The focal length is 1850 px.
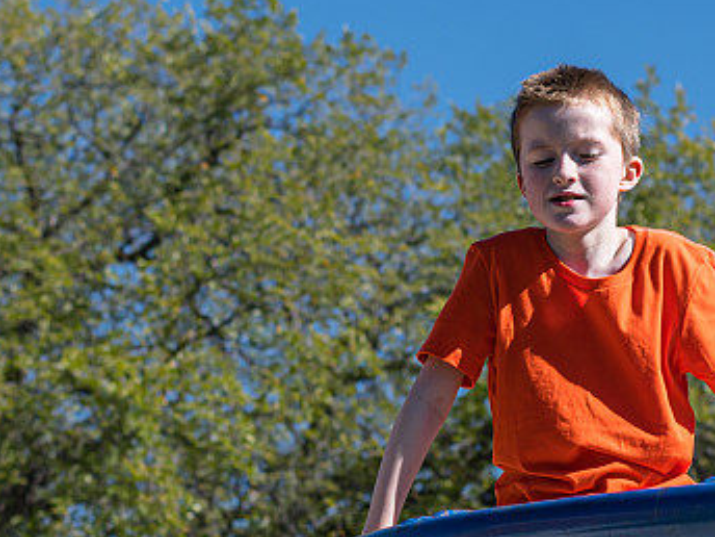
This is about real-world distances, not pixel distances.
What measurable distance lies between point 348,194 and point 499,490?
350 inches

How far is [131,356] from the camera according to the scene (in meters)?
9.81

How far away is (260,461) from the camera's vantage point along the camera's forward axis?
1017 cm

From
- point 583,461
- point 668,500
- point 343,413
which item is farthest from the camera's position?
point 343,413

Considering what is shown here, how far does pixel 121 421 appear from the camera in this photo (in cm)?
946

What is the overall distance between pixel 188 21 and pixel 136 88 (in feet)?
2.34

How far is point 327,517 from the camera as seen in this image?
10.3m

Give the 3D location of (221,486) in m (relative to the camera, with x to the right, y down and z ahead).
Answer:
(-0.74, 1.18, 10.00)

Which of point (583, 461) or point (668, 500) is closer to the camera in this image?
point (668, 500)

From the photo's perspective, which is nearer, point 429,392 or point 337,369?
point 429,392

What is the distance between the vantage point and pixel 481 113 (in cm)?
1218

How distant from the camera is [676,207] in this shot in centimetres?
1106

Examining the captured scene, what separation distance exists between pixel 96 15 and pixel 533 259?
961 cm

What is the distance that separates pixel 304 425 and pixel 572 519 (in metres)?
8.13

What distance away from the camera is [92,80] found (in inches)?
457

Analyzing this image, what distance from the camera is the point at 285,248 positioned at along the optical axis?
33.8ft

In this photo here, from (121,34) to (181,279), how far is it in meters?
2.17

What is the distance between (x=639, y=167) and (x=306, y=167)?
8533mm

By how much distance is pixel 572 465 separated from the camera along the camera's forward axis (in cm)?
249

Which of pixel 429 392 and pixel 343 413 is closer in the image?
pixel 429 392

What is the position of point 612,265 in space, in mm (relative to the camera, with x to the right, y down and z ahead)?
(365, -4, 2655)

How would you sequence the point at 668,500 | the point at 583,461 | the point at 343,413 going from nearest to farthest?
the point at 668,500 → the point at 583,461 → the point at 343,413

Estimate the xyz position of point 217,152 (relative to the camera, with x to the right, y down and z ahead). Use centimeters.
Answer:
(-86, -71, 1138)
